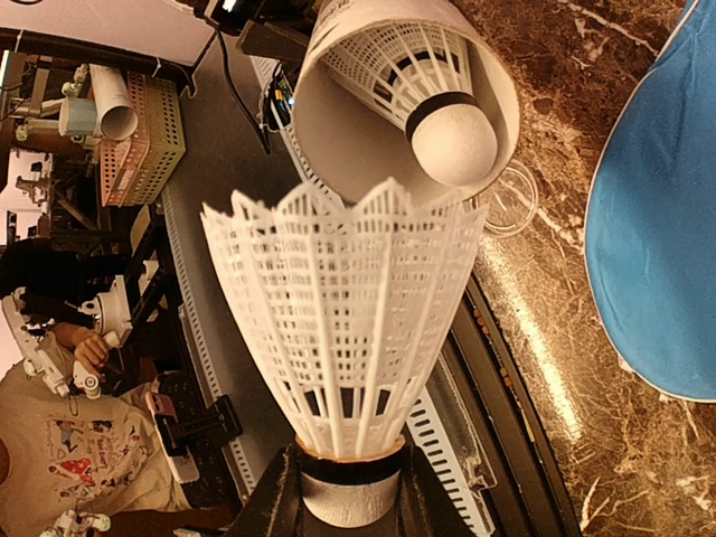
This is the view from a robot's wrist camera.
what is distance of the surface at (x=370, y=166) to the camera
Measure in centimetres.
12.8 cm
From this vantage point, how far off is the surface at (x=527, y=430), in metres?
0.279 m
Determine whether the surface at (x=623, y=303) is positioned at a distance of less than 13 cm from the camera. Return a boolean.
false
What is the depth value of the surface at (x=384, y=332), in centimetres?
6.7 cm
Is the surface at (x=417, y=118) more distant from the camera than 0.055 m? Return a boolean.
true
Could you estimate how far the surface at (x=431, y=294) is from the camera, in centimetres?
6.8 cm
